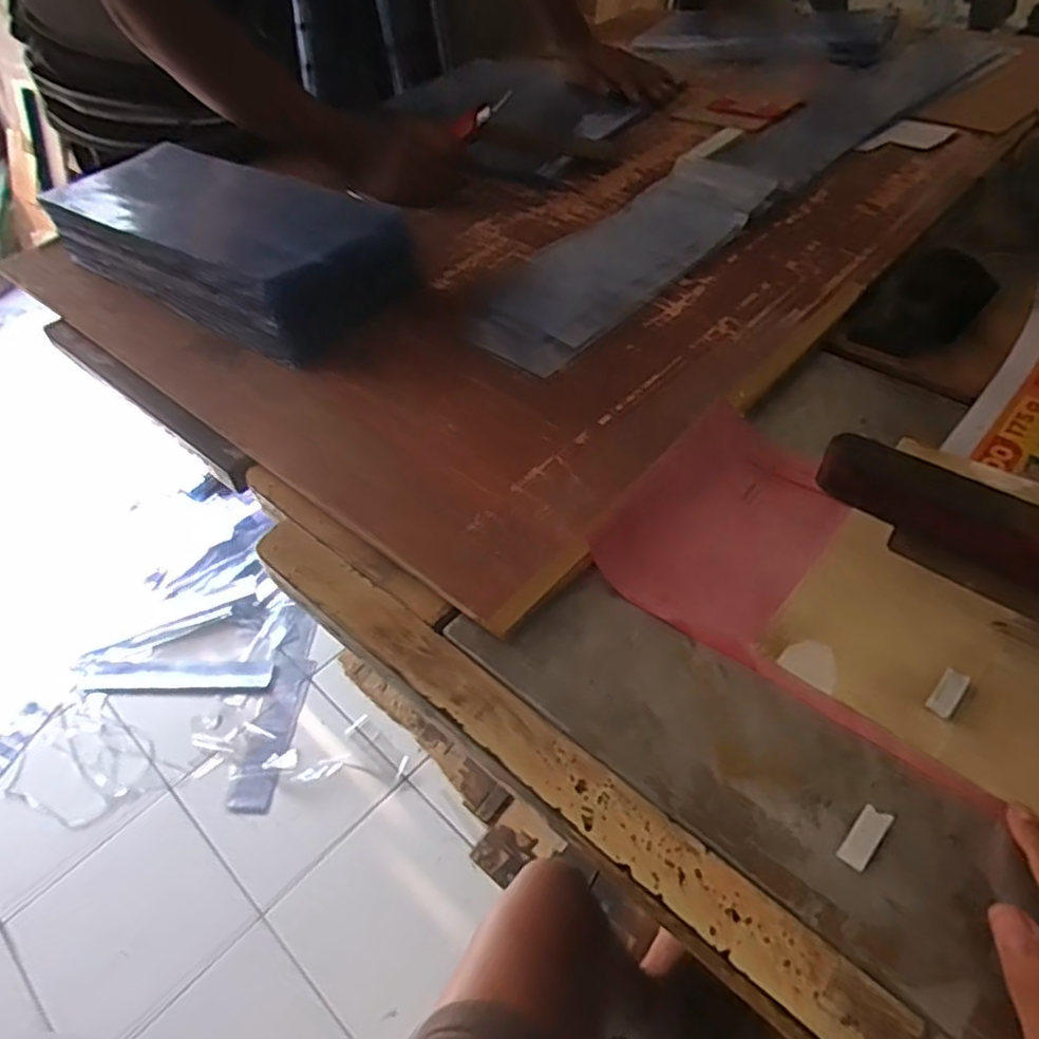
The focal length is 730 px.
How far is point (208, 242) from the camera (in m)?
0.669
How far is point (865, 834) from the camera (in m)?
0.336
